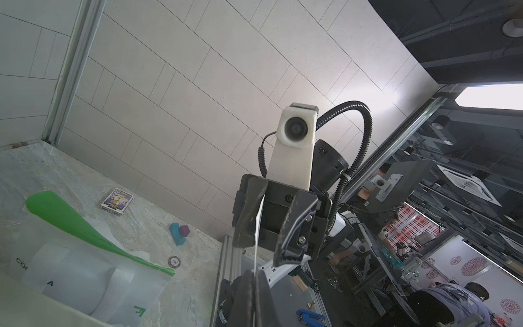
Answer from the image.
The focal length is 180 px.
Q: Advance the TCP 2 inches along its approach direction: would it remain short of the green-and-white bag at [68, 262]? True or false?
A: true
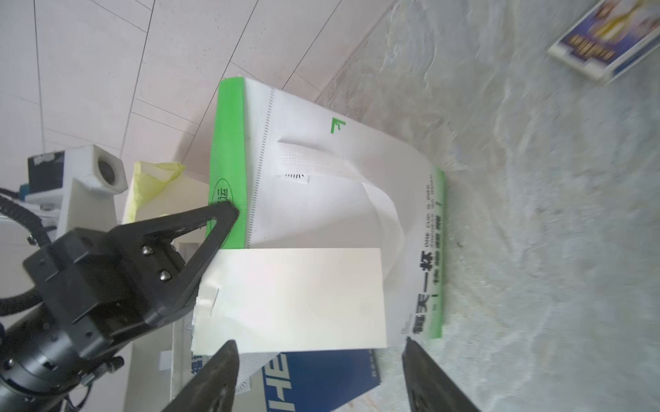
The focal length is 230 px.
Q: Advance the TCP 1.8 inches along its approach direction: would it remain short of the paper at [280, 299]? True or false?
A: true
